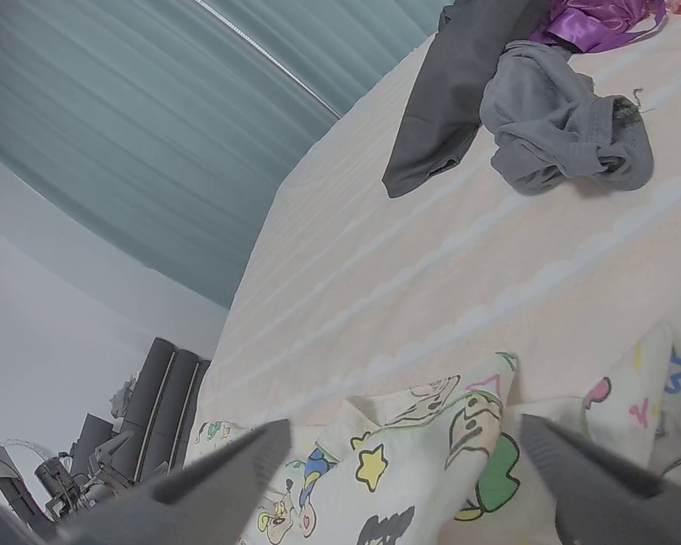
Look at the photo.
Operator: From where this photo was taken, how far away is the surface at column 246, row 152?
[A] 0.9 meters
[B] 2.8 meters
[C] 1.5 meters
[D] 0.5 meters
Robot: [C]
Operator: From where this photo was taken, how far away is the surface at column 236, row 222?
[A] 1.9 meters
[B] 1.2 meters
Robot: [A]
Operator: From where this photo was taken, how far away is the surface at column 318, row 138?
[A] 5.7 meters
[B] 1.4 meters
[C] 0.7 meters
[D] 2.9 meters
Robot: [B]
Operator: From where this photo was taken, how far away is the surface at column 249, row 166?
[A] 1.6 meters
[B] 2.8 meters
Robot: [A]
